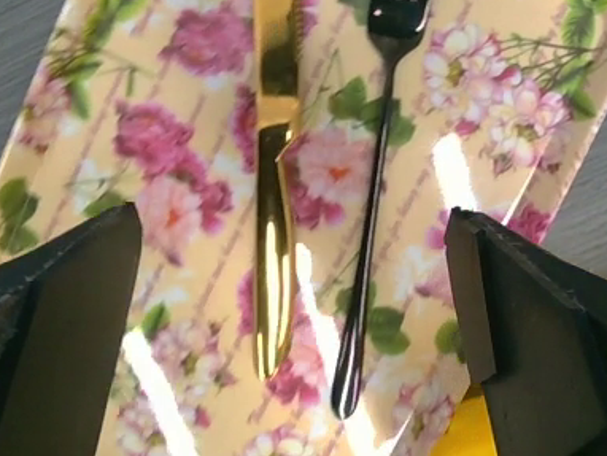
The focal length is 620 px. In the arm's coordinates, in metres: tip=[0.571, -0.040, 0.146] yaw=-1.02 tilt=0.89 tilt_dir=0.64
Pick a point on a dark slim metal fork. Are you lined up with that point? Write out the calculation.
Dark slim metal fork: at (396, 18)
Going straight down, the gripper lands at: (326, 199)
Gap right in the picture ≈ 0.028 m
Gap up in the picture ≈ 0.074 m
Picture right, in the arm's axes = (cos(yaw), sin(yaw)) = (cos(-1.02), sin(-1.02)) = (0.523, -0.852)
Picture up, in the arm's axes = (-sin(yaw), cos(yaw)) = (0.852, 0.523)
Move = gap right × picture right + gap up × picture up = 0.028 × (0.523, -0.852) + 0.074 × (0.852, 0.523) = (0.078, 0.015) m
New position = tip + move = (0.571, -0.040) + (0.078, 0.015) = (0.649, -0.025) m
Distance to move = √(0.078² + 0.015²) = 0.079 m
Lined up (within 0.02 m)? 0.079 ≥ 0.02, so no
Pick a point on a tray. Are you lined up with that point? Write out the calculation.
Tray: at (139, 105)
Going straight down, the gripper lands at: (326, 199)
Gap right in the picture ≈ -0.080 m
Gap up in the picture ≈ 0.040 m
Picture right, in the arm's axes = (cos(yaw), sin(yaw)) = (cos(-1.02), sin(-1.02)) = (0.523, -0.852)
Picture up, in the arm's axes = (-sin(yaw), cos(yaw)) = (0.852, 0.523)
Move = gap right × picture right + gap up × picture up = -0.080 × (0.523, -0.852) + 0.040 × (0.852, 0.523) = (-0.008, 0.089) m
New position = tip + move = (0.571, -0.040) + (-0.008, 0.089) = (0.563, 0.049) m
Distance to move = √((-0.008)² + 0.089²) = 0.089 m
Lined up (within 0.02 m)? 0.089 ≥ 0.02, so no
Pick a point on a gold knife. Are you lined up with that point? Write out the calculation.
Gold knife: at (277, 30)
Going straight down, the gripper lands at: (326, 199)
Gap right in the picture ≈ -0.020 m
Gap up in the picture ≈ 0.069 m
Picture right, in the arm's axes = (cos(yaw), sin(yaw)) = (cos(-1.02), sin(-1.02)) = (0.523, -0.852)
Picture up, in the arm's axes = (-sin(yaw), cos(yaw)) = (0.852, 0.523)
Move = gap right × picture right + gap up × picture up = -0.020 × (0.523, -0.852) + 0.069 × (0.852, 0.523) = (0.048, 0.053) m
New position = tip + move = (0.571, -0.040) + (0.048, 0.053) = (0.619, 0.013) m
Distance to move = √(0.048² + 0.053²) = 0.072 m
Lined up (within 0.02 m)? 0.072 ≥ 0.02, so no
